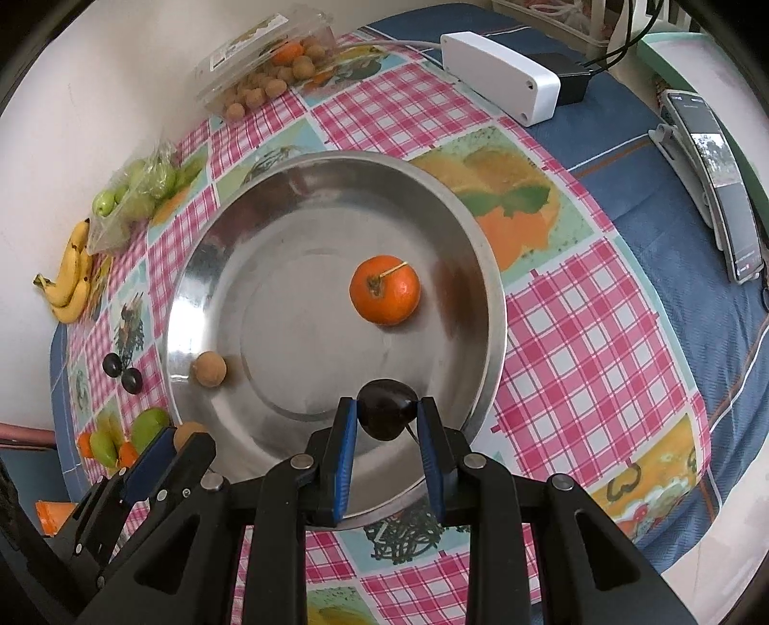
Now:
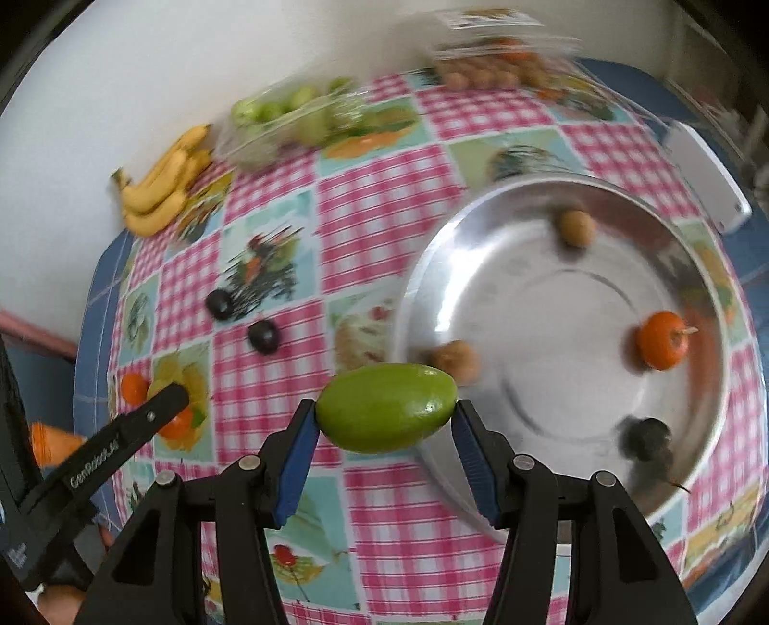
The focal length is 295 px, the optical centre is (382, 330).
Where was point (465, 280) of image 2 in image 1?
[214, 300]
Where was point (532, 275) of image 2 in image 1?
[260, 275]
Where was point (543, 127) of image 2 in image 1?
[294, 121]
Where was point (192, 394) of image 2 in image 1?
[116, 437]
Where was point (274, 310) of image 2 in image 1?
[137, 360]
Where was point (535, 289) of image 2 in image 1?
[262, 287]
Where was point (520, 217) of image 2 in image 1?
[250, 228]
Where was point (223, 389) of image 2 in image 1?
[128, 425]
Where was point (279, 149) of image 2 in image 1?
[128, 228]
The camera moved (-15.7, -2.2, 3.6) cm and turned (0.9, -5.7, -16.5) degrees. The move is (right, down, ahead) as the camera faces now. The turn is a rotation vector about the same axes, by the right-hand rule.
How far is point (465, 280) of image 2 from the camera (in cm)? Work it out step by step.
In image 1: (214, 300)
Lens distortion: too large to triangulate
Depth ≈ 18.6 cm
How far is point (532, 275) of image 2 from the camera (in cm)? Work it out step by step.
In image 1: (260, 275)
Lens distortion: too large to triangulate
Depth ≈ 17.7 cm
